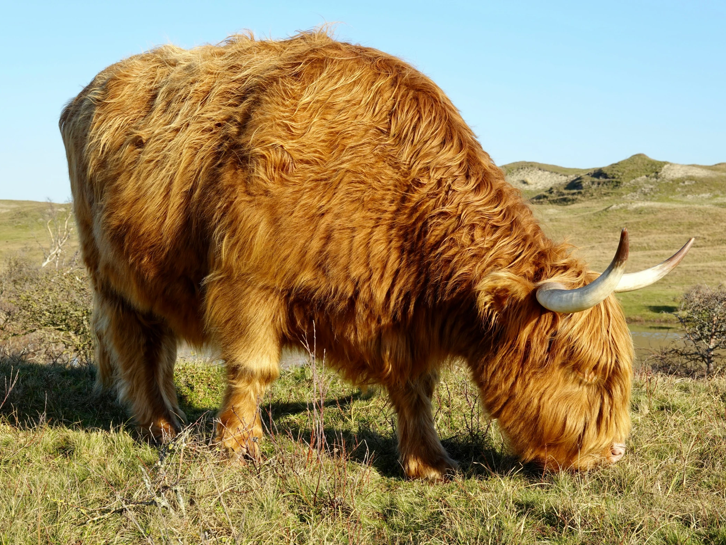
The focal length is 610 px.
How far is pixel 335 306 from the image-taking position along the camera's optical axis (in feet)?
10.9

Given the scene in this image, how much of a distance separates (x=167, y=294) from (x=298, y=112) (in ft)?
4.96

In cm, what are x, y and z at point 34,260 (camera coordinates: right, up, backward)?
(-1626, 59, -3001)

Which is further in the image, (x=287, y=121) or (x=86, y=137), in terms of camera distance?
(x=86, y=137)

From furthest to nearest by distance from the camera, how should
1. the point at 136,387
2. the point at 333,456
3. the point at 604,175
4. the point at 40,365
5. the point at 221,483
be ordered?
the point at 604,175 → the point at 40,365 → the point at 136,387 → the point at 333,456 → the point at 221,483

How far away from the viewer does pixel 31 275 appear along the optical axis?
59.6 ft

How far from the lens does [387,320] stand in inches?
132

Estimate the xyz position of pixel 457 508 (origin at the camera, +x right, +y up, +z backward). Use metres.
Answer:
(0.46, -1.15, -2.99)

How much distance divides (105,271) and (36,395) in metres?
1.34

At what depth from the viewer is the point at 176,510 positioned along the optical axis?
2.78 metres

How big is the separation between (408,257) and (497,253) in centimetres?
46

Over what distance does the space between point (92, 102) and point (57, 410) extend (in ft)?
7.74

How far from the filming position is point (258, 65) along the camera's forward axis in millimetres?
3896

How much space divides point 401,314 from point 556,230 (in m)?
1.21

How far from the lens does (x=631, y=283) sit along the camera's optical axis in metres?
2.74

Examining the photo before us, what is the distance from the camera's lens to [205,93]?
3.96m

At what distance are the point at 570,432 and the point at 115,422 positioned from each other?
3.35 metres

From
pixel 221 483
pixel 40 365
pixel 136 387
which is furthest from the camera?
pixel 40 365

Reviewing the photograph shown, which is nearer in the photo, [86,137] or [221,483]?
[221,483]

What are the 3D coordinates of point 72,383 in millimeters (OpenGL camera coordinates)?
(-2616, -996, -5465)

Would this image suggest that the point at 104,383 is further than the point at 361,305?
Yes

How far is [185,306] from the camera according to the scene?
13.2 feet

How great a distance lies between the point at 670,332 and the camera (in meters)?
20.9
